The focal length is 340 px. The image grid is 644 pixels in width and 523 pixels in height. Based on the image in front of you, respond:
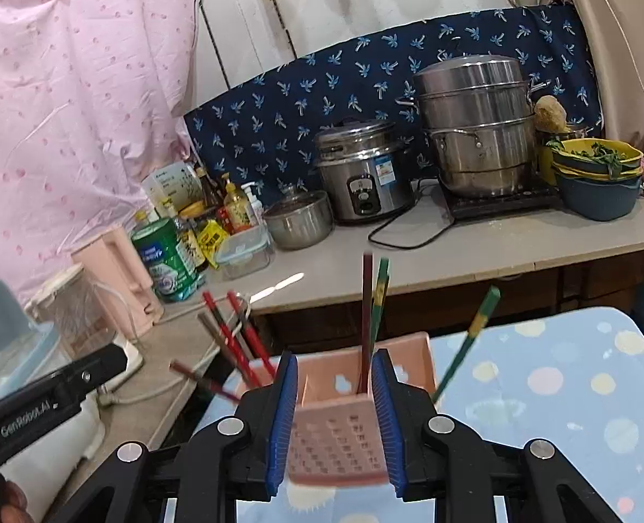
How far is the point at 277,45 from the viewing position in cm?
103.5

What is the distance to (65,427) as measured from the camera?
1.032 ft

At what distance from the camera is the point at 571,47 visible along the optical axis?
0.658m

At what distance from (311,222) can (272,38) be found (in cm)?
74.5

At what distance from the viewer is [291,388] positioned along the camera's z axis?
0.101 metres

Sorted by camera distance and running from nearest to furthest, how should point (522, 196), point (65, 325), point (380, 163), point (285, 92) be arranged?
point (65, 325)
point (522, 196)
point (380, 163)
point (285, 92)

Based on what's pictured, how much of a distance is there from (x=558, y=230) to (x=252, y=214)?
0.873 meters

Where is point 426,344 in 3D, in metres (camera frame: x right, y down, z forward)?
(0.093, 0.073, 0.284)

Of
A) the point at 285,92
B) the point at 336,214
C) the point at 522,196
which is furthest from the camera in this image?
the point at 285,92

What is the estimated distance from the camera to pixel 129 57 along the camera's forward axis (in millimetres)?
804

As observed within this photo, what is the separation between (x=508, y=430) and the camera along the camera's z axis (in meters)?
0.297

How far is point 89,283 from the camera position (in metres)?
0.543

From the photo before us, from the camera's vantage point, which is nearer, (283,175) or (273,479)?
(273,479)

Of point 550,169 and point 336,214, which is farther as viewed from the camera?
point 336,214

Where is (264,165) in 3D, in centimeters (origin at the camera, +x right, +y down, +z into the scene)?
(-21.1, -35.3, 119.2)

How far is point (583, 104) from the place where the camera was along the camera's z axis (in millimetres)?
698

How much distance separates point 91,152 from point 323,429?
0.909 meters

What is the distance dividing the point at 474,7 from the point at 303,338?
47.43 inches

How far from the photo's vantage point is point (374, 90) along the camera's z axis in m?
0.956

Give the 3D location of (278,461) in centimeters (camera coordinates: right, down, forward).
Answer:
(-1.1, 4.8, 7.1)

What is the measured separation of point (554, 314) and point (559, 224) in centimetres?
24.0

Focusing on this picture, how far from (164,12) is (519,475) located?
1.394 m

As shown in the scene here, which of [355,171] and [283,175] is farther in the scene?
[283,175]
